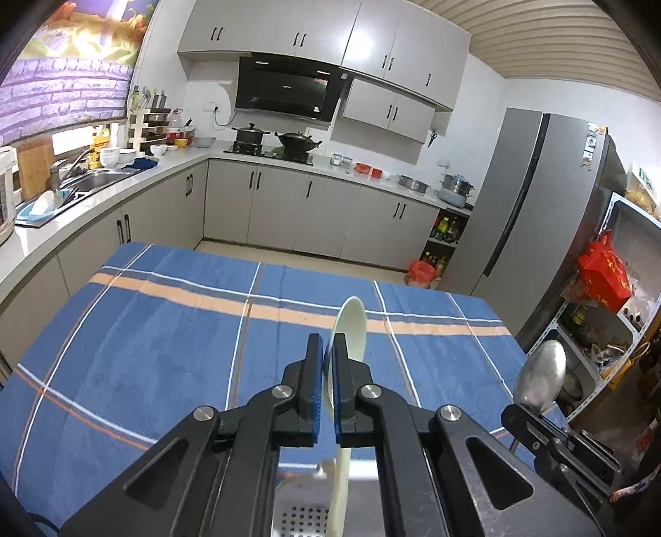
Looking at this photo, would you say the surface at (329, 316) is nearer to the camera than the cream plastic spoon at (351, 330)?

No.

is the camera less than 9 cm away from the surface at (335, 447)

No.

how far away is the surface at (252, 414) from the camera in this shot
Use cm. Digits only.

7

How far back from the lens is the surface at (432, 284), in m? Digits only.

2.25

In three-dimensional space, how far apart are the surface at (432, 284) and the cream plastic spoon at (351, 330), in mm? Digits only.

2317

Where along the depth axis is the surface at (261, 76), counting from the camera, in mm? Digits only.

1586

